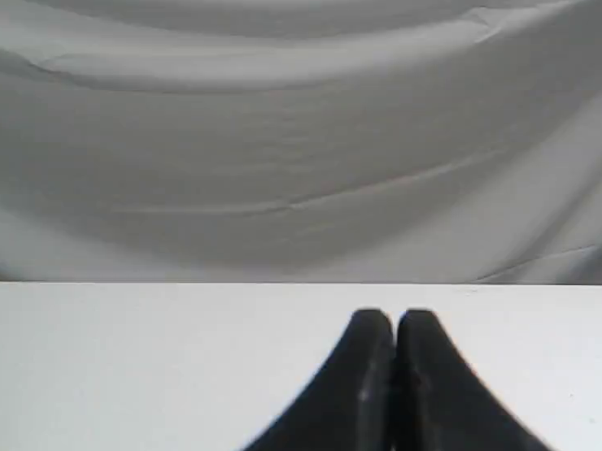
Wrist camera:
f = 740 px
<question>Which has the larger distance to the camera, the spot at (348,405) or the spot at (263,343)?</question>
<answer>The spot at (263,343)</answer>
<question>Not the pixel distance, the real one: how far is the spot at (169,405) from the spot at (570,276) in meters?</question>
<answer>About 0.797 m</answer>
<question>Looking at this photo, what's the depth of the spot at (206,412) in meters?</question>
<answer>About 0.523 m</answer>
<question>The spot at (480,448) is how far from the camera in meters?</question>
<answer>About 0.075 m</answer>
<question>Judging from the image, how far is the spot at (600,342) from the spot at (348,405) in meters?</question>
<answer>About 0.572 m</answer>
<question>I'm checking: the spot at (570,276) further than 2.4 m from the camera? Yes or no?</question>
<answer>No</answer>
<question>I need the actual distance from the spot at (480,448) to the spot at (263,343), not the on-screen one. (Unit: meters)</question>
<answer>About 0.536 m</answer>
